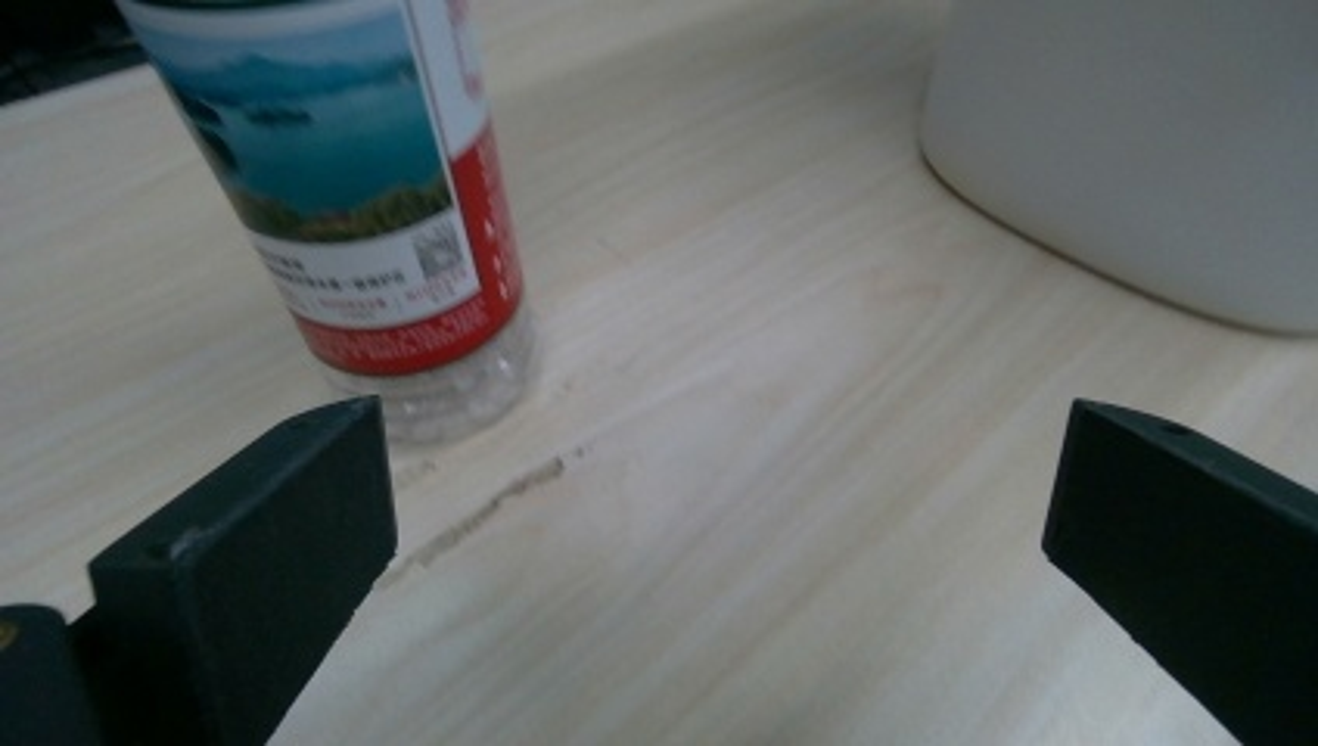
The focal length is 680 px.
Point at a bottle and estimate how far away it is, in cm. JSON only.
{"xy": [327, 91], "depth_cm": 11.7}
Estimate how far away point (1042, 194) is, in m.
0.24
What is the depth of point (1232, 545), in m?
0.06
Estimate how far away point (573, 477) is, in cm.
19.6
